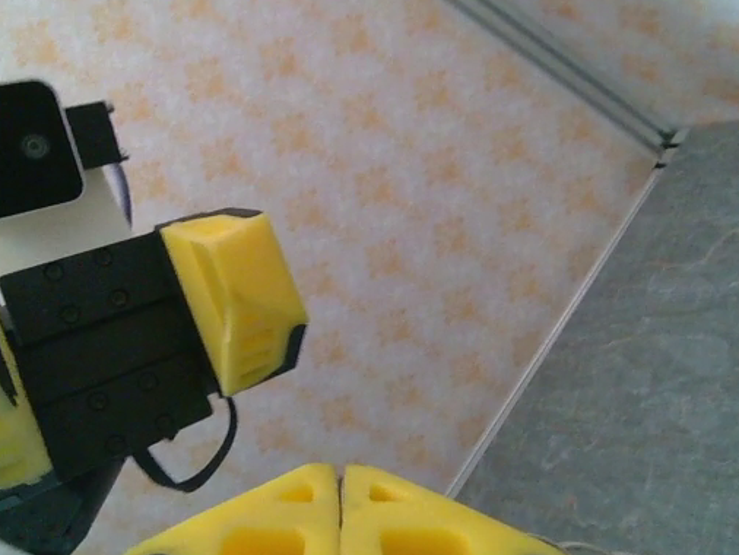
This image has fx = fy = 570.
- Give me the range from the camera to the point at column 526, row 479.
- 0.618 metres
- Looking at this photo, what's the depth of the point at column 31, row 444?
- 0.137 metres
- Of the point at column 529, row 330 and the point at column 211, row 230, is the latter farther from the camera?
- nope
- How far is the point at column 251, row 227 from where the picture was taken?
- 0.147 metres
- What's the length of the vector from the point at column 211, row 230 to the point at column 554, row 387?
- 0.587 metres
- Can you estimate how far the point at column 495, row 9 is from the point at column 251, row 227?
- 0.659 metres
